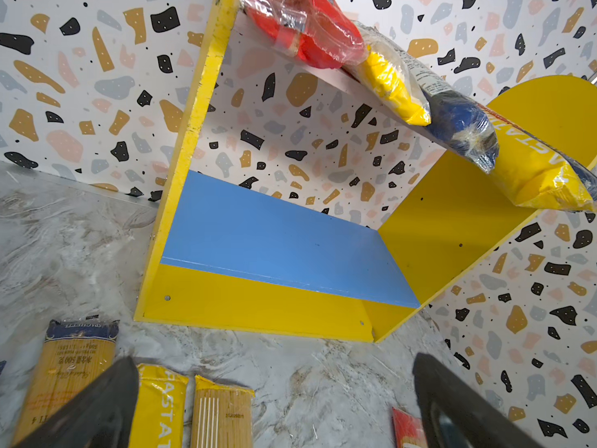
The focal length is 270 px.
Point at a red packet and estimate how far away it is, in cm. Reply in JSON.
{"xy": [409, 431], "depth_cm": 47.0}
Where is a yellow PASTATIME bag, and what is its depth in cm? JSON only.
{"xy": [158, 417], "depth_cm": 32.5}
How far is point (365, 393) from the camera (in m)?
0.514
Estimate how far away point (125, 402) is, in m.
0.085
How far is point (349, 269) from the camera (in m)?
0.514
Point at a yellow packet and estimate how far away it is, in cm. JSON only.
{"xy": [221, 405], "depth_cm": 36.5}
